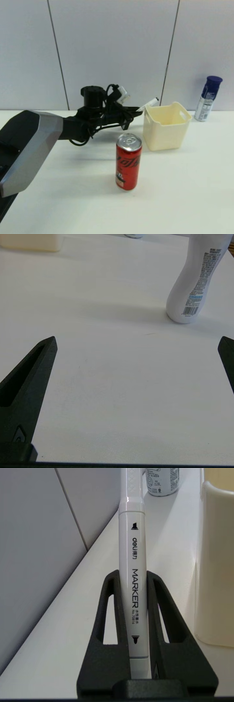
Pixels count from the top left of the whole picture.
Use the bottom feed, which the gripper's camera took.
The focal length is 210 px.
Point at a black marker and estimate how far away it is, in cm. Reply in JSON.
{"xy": [133, 565], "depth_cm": 11.7}
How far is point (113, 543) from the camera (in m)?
0.285
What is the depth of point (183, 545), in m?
0.249
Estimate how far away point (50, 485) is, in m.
0.212
